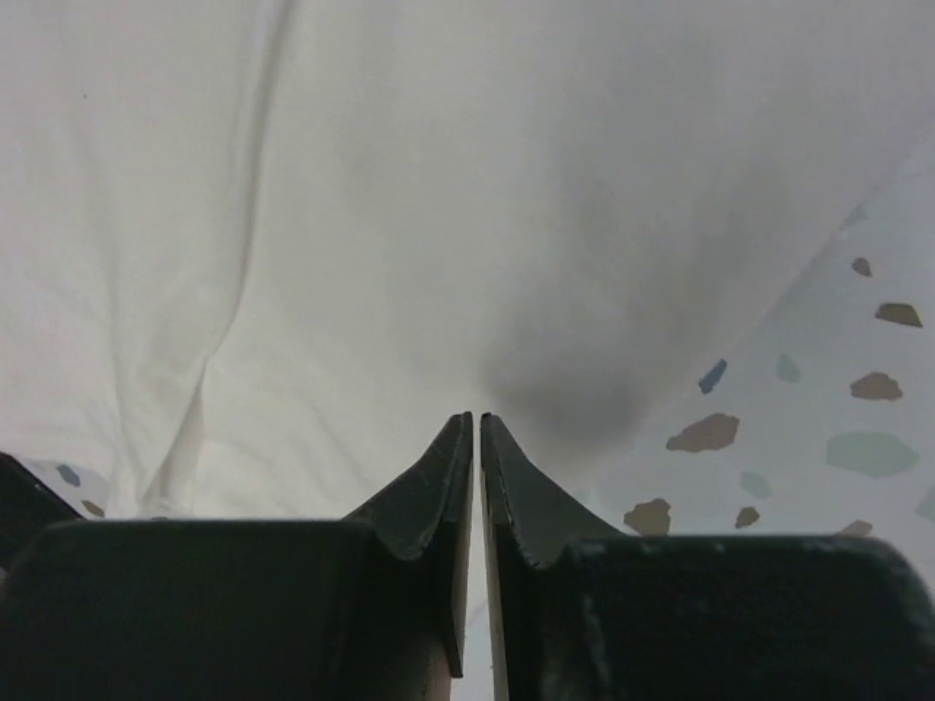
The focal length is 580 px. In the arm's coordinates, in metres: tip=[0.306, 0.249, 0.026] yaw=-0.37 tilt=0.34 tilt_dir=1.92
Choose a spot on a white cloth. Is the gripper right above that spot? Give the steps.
White cloth: at (310, 230)
Where the gripper would land: (491, 380)
Offset right in the picture ≈ -0.050 m
Offset up in the picture ≈ 0.041 m
Picture right, in the arm's axes = (cos(yaw), sin(yaw)) = (cos(-0.37), sin(-0.37)) = (0.932, -0.362)
Picture up, in the arm's axes = (-sin(yaw), cos(yaw)) = (0.362, 0.932)
Move = offset right × picture right + offset up × picture up = -0.050 × (0.932, -0.362) + 0.041 × (0.362, 0.932) = (-0.032, 0.056) m
Target = tip + move = (0.306, 0.249) + (-0.032, 0.056) = (0.274, 0.305) m
Distance to move = √((-0.032)² + 0.056²) = 0.064 m
Lined up (within 0.02 m)? 0.064 ≥ 0.02, so no
